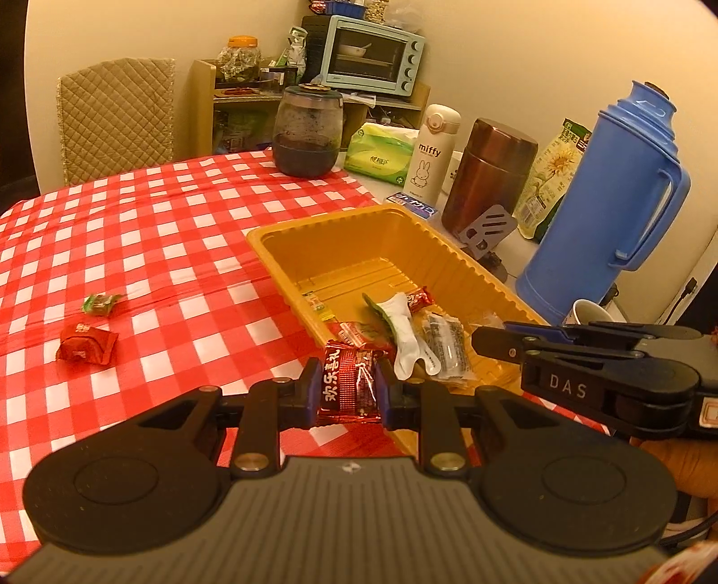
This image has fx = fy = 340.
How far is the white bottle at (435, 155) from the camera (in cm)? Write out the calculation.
True span: about 6.5 cm
Edges: (413, 149), (450, 160)
Apparent span = sqrt((450 - 413)^2 + (160 - 149)^2) = 39 px
Distance from the camera = focal length * true span / apparent span = 340 * 6.5 / 39 = 56.7 cm
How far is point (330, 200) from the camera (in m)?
0.535
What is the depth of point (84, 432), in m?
0.189
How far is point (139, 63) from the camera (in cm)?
75.6
